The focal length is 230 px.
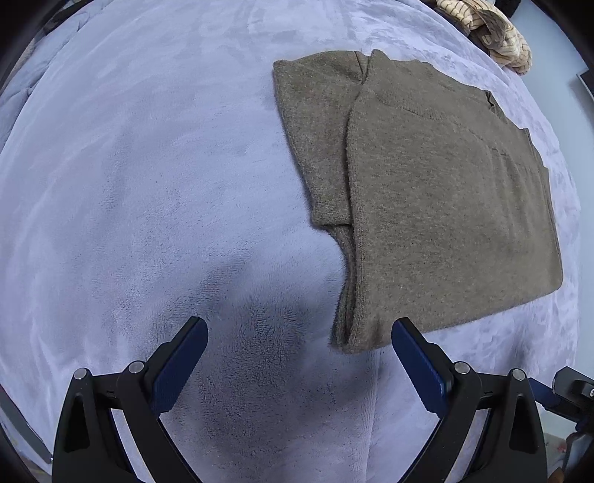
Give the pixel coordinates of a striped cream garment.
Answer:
(493,33)

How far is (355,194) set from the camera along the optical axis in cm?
13.9

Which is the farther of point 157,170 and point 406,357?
point 157,170

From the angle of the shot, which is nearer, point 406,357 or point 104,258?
point 406,357

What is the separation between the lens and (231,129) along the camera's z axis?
15.3 cm

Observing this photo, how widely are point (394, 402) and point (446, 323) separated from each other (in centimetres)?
7.5

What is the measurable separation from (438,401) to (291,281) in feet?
0.355

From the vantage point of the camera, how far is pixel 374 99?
0.171 metres

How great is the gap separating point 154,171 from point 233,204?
6.7cm

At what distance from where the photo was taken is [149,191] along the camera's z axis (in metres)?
0.134

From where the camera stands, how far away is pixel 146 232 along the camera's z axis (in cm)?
13.0

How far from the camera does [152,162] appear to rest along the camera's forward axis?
0.136m

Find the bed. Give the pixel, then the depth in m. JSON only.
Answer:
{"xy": [148, 185], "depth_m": 0.134}

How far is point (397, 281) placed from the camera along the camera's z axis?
5.60 inches

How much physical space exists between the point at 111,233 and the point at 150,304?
2.31 inches

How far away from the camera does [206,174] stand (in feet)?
0.480

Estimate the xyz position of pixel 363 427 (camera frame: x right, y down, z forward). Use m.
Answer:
(0.050, 0.135, 0.132)

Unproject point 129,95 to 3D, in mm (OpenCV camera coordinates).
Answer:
(-150, -139, 127)

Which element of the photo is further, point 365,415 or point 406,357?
point 365,415

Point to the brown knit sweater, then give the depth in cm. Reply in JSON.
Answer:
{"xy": [426, 193], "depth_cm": 15.4}
